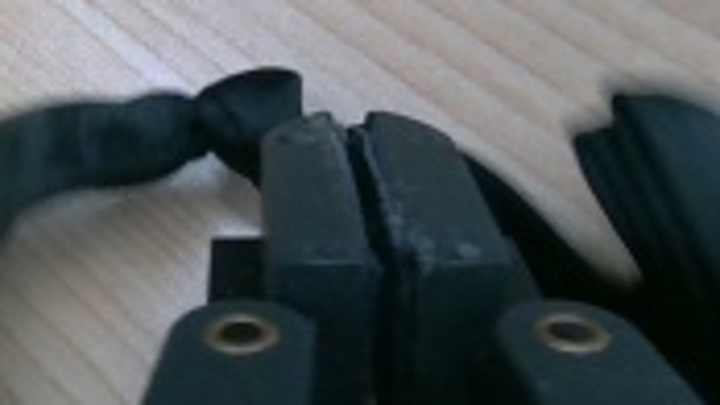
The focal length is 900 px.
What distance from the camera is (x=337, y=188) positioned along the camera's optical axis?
83 mm

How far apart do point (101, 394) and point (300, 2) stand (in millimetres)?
62

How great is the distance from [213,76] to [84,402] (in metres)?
0.047

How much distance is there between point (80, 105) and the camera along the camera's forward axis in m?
0.101

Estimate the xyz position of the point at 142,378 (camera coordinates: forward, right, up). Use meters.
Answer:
(0.105, -0.026, -0.020)

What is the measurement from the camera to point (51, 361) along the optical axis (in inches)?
4.13

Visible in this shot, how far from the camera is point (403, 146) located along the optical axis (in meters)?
0.089

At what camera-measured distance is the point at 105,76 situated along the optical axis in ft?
0.405

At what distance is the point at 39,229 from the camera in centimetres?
11.3

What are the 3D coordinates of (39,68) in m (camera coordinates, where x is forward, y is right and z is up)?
(0.124, -0.046, 0.019)

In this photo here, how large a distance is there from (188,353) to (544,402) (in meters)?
0.025

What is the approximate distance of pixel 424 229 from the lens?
0.253 ft

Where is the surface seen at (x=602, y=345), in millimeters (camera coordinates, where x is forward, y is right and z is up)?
(70, 18, -11)

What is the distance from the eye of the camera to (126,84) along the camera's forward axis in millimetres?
123

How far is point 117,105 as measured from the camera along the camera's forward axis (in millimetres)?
101
